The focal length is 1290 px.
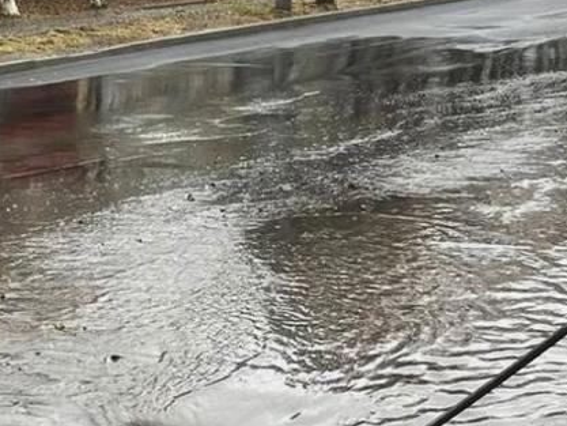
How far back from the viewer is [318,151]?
12089mm

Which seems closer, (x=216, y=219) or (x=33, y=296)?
(x=33, y=296)

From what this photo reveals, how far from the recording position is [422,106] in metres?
15.3

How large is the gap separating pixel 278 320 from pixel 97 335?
3.24 feet

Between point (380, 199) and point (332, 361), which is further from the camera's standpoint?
point (380, 199)

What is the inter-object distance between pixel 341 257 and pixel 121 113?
7.12 metres

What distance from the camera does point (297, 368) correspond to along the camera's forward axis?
613 centimetres

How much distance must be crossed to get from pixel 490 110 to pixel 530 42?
8796 mm

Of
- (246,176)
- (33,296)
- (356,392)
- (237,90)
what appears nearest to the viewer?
(356,392)

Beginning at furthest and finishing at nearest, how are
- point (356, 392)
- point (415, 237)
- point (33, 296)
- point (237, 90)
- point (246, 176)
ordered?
point (237, 90) → point (246, 176) → point (415, 237) → point (33, 296) → point (356, 392)

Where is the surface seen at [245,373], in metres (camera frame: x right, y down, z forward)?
(-0.18, 0.75, 6.03)

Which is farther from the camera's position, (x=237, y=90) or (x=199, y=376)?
(x=237, y=90)

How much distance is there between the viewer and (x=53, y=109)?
1522 cm

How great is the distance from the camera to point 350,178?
35.3 ft

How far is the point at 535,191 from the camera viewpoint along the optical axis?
10245 millimetres

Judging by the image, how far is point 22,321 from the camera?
262 inches

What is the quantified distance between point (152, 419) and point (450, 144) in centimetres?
755

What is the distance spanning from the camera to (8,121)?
46.8ft

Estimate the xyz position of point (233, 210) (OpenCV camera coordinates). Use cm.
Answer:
(-37, -2, 949)

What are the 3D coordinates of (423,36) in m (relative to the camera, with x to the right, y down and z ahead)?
(2.59, -3.33, 25.05)

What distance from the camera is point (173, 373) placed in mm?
5968

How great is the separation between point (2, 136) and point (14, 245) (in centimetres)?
506

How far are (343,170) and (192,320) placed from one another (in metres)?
4.53
